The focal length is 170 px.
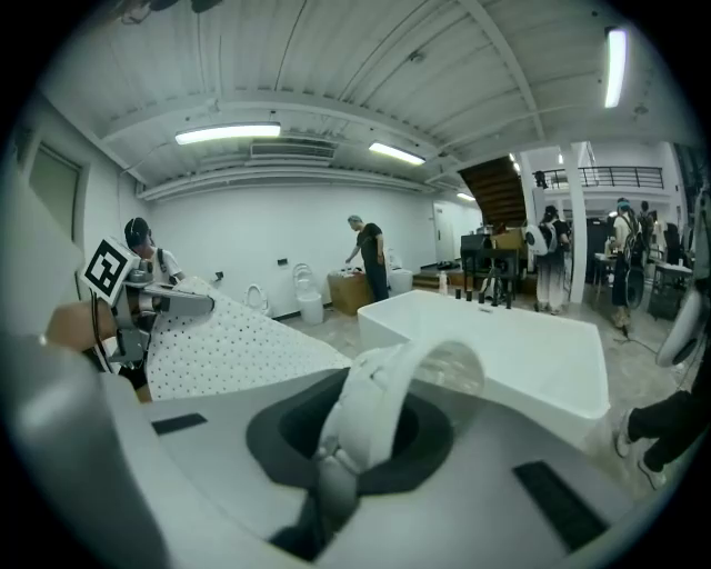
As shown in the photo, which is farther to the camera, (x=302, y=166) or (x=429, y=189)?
(x=429, y=189)

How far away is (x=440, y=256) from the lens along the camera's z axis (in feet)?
17.459

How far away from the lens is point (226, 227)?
2422 mm

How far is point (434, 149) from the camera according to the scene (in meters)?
2.387

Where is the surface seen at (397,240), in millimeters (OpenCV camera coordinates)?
(1038, -1207, 4343)

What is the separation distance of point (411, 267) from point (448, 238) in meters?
2.172

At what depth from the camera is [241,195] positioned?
2.474 meters

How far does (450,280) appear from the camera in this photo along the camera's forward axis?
12.788 feet

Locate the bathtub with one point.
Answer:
(500,343)

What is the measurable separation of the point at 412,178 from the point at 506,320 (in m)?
4.499

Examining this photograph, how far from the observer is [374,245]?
7.896 feet

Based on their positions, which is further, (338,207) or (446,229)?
(446,229)

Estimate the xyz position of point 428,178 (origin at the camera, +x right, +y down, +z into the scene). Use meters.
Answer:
(1.934, -2.974, 3.990)

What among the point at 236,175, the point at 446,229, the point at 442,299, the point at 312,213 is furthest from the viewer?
the point at 446,229

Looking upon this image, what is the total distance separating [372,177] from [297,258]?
7.578 feet

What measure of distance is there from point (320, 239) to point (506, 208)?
4989mm

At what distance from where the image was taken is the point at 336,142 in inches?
82.17

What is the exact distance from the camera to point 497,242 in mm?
2727
